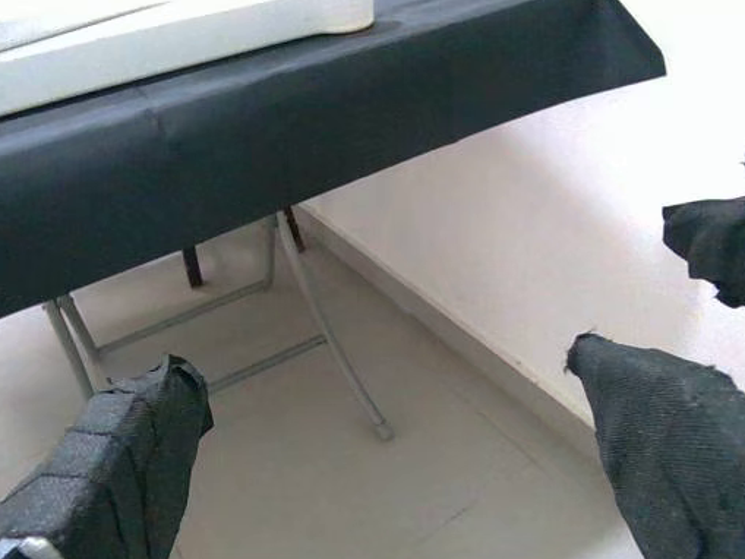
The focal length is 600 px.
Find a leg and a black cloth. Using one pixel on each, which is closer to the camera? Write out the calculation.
Leg: pixel (385, 432), depth ≈ 108.0 cm
Black cloth: pixel (18, 209), depth ≈ 41.3 cm
Comparison: 41.3 < 108.0
Answer: black cloth
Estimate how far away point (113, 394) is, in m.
0.088
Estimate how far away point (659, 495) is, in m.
0.078
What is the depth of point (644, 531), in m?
0.080
